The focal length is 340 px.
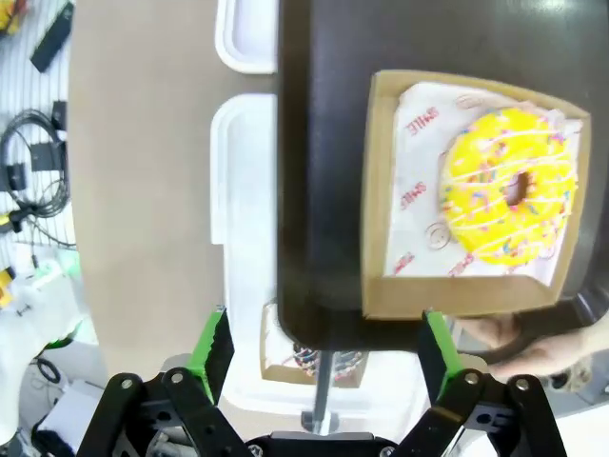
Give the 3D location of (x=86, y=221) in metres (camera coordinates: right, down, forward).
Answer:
(-0.326, -0.022, 0.443)

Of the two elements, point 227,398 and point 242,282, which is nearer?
point 242,282

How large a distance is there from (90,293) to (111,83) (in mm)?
327

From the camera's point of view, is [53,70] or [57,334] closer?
[53,70]

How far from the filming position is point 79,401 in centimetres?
156.3

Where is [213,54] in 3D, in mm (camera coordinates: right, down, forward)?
(-110, -218, 367)

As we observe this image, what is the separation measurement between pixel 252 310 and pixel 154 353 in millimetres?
202

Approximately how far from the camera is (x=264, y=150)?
39.5 centimetres

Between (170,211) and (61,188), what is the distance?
1.128 ft

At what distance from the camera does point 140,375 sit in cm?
52.9

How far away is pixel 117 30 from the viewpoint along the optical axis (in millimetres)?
357

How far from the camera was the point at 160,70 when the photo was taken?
375 mm

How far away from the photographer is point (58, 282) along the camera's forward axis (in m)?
0.594

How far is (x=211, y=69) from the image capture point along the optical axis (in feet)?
1.225

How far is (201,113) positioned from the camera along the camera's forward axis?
39.1cm

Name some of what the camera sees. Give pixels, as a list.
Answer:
- yellow donut (509, 187)
- tray (320, 190)

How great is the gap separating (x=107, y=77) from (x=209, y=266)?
300 mm
